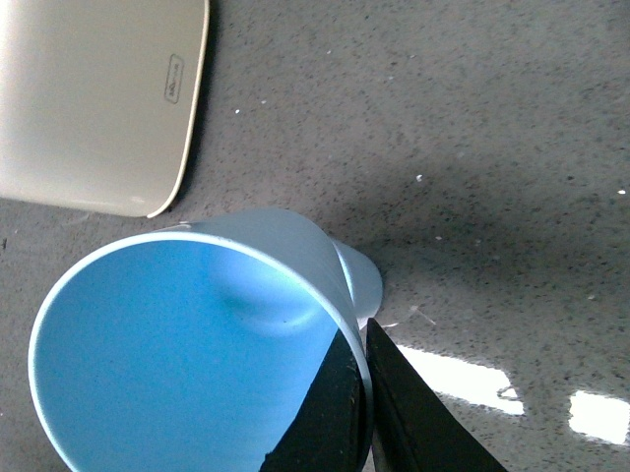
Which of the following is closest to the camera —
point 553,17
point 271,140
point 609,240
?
point 609,240

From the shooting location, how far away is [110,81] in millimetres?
275

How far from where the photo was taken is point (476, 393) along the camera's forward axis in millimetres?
245

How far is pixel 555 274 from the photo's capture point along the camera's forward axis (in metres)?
0.23

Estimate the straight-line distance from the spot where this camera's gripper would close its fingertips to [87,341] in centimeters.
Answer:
6.9

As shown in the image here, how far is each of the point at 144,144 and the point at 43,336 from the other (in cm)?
25.0

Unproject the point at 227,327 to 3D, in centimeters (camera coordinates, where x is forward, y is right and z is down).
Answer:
(17.1, -3.8, 3.8)

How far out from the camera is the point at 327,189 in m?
0.30

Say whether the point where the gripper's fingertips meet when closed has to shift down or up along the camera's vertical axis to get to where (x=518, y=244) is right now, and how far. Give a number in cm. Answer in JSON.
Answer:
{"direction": "up", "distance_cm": 2.0}

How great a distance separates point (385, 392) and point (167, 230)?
2.10 inches

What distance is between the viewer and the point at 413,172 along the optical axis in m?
0.27

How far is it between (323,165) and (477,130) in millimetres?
112

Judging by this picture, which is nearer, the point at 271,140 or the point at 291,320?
the point at 291,320

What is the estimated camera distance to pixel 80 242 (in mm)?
431

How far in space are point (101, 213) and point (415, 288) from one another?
13.33 inches

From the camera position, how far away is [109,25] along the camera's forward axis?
269mm

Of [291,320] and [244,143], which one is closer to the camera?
[291,320]

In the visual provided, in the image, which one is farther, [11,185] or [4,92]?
[11,185]

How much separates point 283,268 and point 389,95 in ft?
0.80

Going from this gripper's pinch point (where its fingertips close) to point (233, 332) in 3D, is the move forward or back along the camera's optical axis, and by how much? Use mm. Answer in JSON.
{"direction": "forward", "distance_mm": 70}

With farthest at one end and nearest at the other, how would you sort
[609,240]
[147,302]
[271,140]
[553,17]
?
[271,140] > [553,17] > [609,240] > [147,302]

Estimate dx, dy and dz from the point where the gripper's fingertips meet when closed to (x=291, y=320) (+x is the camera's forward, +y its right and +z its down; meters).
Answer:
(0.085, -0.019, 0.015)

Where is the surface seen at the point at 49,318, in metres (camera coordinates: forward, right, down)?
(0.089, -0.061, 0.018)

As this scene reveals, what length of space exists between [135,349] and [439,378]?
0.20 metres

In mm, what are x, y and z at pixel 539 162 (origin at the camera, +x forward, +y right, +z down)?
(237, 137, -48)

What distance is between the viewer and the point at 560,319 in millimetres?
227

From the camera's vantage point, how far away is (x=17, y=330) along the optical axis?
47.9 cm
